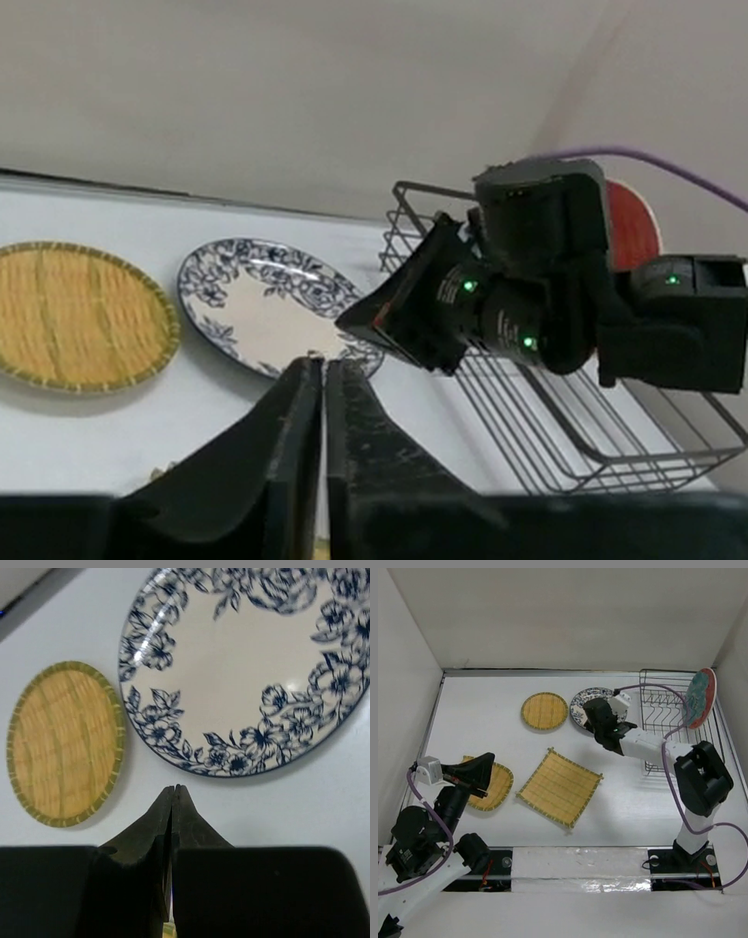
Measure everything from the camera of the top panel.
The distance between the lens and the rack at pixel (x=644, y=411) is 91.5 cm.
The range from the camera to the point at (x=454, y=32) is 89.4 cm.
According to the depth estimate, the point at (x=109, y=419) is 53.9 cm from the camera.
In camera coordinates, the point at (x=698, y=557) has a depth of 3.2 cm.
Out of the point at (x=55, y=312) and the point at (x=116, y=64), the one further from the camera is the point at (x=116, y=64).
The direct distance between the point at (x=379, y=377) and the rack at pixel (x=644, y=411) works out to 38.7 cm.
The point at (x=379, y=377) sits 72.6 cm from the camera.
